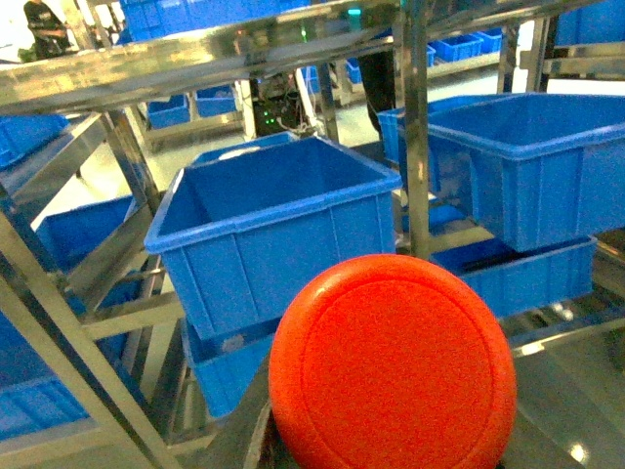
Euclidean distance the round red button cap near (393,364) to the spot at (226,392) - 97.2 cm
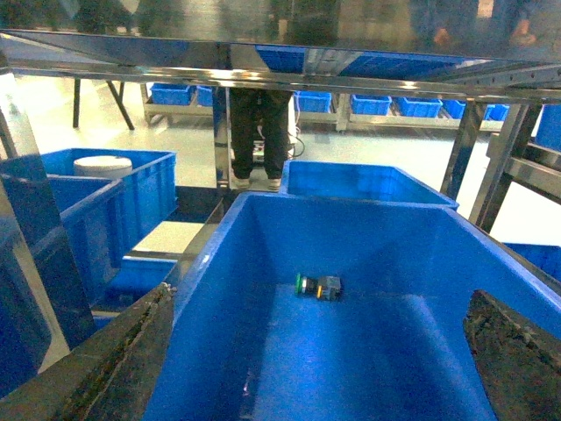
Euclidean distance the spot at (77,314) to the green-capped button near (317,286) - 38.8 cm
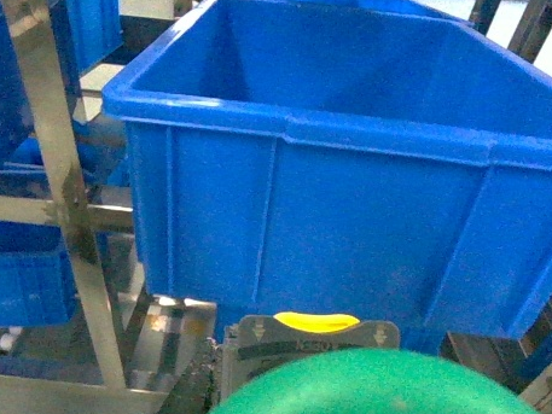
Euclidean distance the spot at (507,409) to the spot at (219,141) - 26.4 cm
